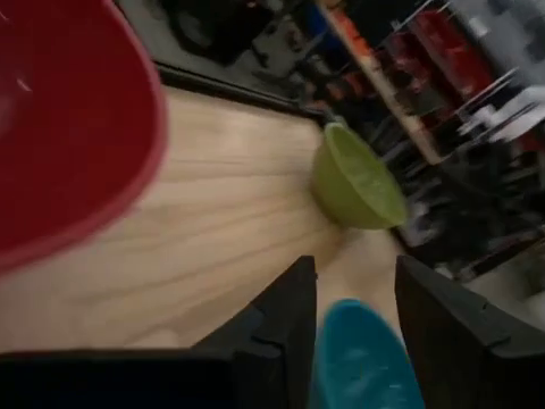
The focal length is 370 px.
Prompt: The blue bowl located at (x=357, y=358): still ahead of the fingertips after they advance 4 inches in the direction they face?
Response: Yes.

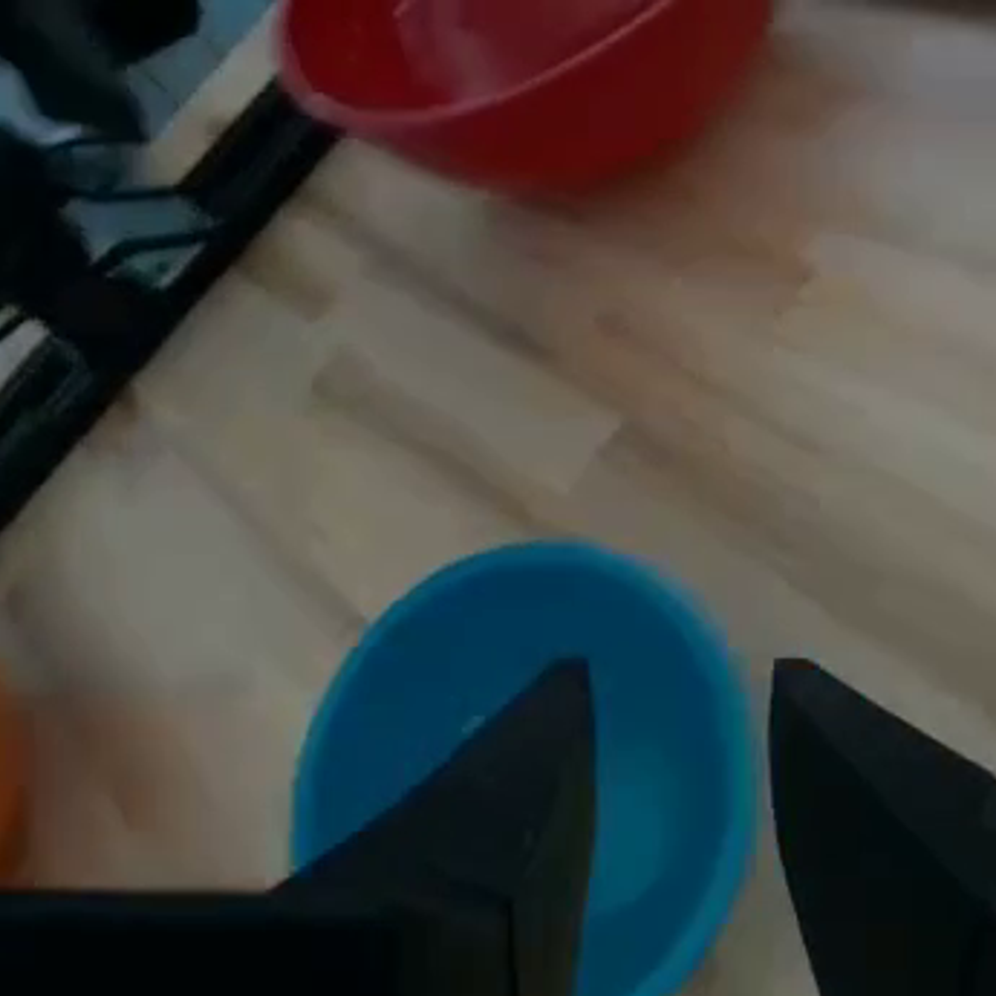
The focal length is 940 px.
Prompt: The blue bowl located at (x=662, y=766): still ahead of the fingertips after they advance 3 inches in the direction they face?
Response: Yes.

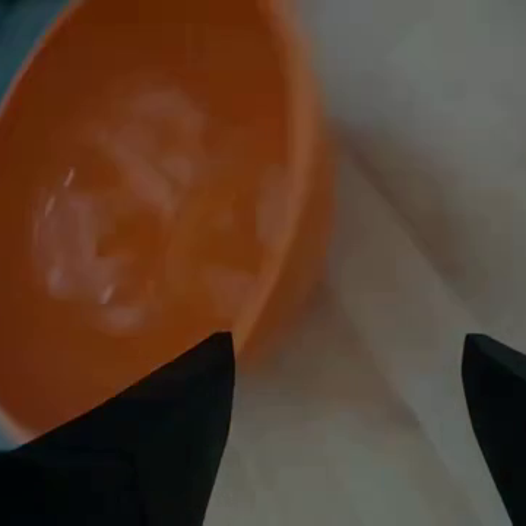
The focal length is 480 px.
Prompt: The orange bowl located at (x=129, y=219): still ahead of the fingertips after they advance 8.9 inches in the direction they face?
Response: No.

